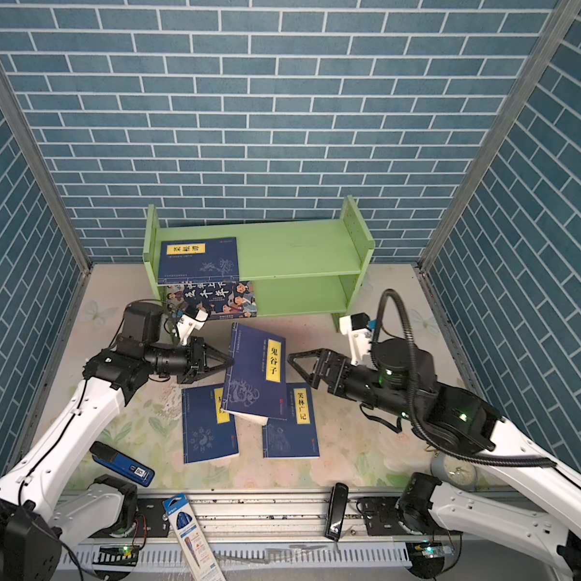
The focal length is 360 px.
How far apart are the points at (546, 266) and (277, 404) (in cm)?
66.5
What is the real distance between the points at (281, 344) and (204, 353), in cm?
19.3
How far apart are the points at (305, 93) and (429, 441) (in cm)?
78.3
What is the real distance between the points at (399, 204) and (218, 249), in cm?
61.7
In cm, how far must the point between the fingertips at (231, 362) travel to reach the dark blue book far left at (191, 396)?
27.1
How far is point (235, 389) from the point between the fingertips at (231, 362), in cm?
5.5
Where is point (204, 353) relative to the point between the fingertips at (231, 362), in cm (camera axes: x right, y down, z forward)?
-5.1, -2.4, -4.0
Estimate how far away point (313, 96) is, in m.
0.864
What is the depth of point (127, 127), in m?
0.917
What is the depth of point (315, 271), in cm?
83.9
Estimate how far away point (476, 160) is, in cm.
98.2
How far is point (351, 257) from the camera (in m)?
0.885
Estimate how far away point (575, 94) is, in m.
0.717
